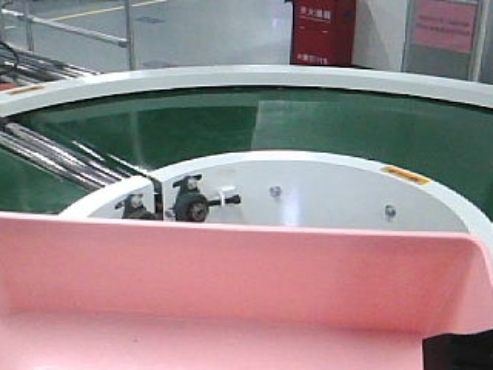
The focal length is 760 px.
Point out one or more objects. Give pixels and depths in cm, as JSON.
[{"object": "black grey water dispenser", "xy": [470, 2], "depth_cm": 324.6}]
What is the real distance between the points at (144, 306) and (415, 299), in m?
0.182
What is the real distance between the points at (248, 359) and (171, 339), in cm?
5.5
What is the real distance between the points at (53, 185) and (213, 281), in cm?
84.4
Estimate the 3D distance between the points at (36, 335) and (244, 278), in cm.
14.9
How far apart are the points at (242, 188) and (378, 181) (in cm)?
22.8
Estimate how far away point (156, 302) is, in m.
0.514
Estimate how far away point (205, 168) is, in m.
1.257
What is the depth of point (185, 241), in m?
0.465
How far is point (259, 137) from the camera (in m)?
1.500
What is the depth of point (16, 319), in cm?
52.1
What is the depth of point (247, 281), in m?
0.494
